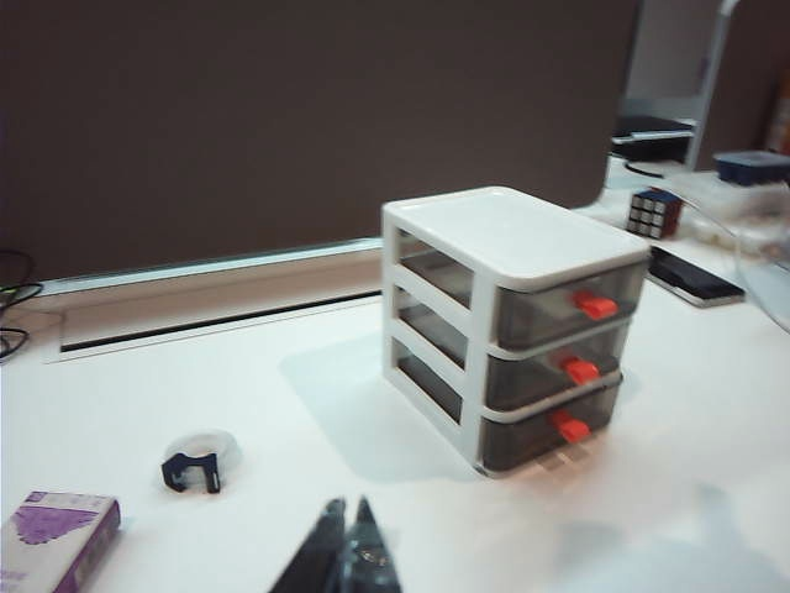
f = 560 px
Q: Tell me if the drawer is wider than 400 millimetres. Return a boolean.
A: false
